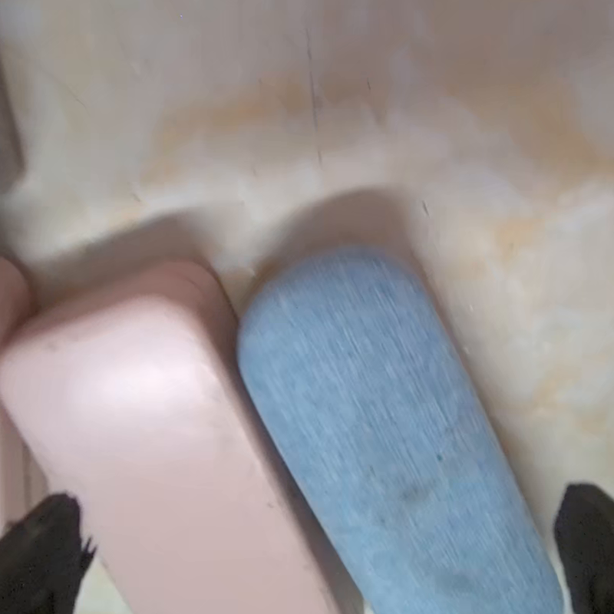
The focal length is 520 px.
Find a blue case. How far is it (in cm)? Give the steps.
Position in the image: (349, 362)
Endpoints: (314, 513), (489, 427)
Apparent size = sqrt((489 - 314)^2 + (513 - 427)^2) = 195 px
True size: about 6.0 cm
Distance = focal length * true size / apparent size = 520 * 6.0 / 195 = 16.0 cm
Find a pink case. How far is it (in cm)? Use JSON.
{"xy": [120, 378], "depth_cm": 15.4}
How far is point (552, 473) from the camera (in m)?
0.193
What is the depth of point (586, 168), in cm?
16.4
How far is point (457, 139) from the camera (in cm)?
16.3
